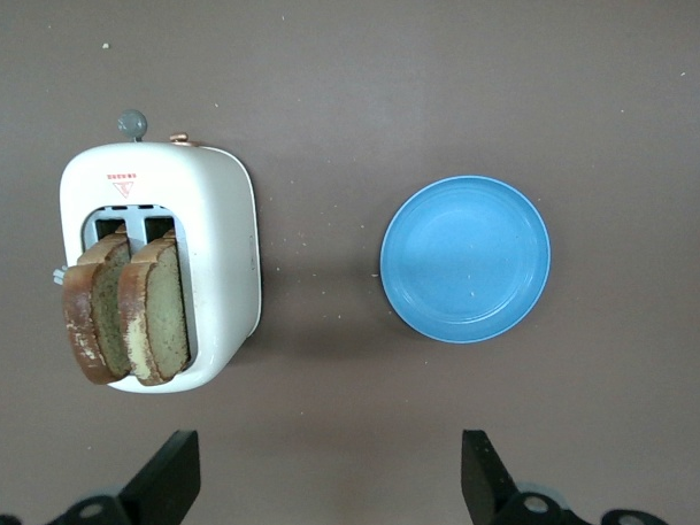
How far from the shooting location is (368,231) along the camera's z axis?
53.4 cm

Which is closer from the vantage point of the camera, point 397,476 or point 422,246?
point 422,246

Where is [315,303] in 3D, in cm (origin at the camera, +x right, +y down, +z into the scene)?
(-4.2, 5.1, 55.3)

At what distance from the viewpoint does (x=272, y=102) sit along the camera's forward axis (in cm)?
50.9

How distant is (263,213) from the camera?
0.532 meters

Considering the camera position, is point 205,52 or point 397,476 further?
point 397,476

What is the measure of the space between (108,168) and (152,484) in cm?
31.6

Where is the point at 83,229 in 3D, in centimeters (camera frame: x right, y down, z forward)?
(-22.4, -2.8, 37.7)

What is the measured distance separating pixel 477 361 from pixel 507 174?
0.236 meters

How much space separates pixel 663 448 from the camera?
58.5 cm

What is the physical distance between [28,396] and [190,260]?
39.3 centimetres

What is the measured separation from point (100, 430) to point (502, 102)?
0.653 m

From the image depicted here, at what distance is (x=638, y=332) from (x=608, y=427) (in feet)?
0.448

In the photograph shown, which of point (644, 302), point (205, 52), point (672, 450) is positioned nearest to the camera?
point (205, 52)

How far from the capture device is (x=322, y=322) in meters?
0.557

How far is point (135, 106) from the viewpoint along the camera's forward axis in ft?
1.679

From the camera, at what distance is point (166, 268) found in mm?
358

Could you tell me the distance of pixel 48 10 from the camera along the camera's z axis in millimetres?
495

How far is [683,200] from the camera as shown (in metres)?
0.522

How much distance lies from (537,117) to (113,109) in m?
0.484

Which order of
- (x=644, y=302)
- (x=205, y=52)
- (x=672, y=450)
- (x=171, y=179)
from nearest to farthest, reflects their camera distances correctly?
(x=171, y=179) < (x=205, y=52) < (x=644, y=302) < (x=672, y=450)

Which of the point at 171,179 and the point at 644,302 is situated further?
the point at 644,302

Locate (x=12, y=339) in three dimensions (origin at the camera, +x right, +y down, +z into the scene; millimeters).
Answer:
(-428, 98, 567)
